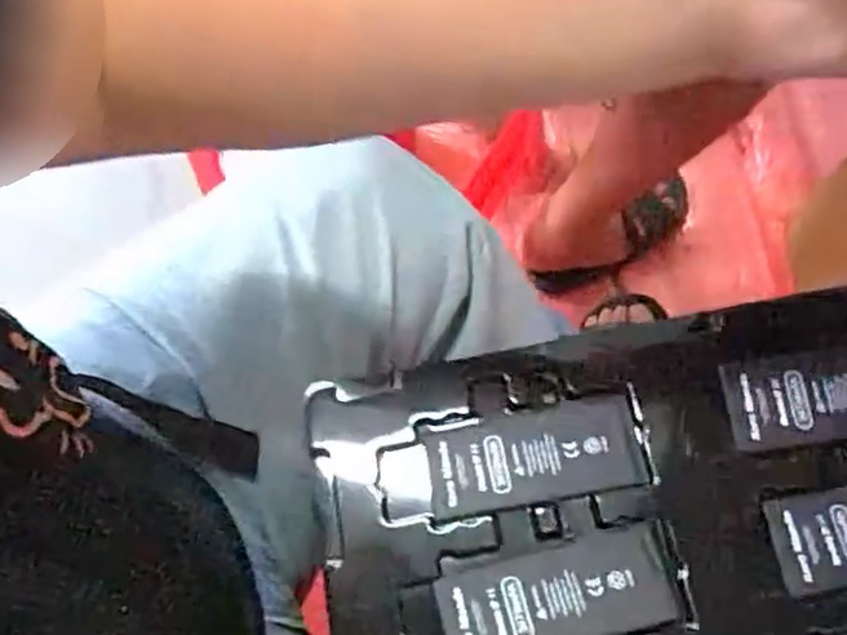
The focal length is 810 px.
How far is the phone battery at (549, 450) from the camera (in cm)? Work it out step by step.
Opposite edges: (430, 477), (636, 438)
Real size ≈ 9.9 cm
Size in pixels = √((636 - 430)² + (477 - 438)²) = 210 px
Depth = focal length · real size / size in pixels = 810 · 9.9 / 210 = 38.2 cm
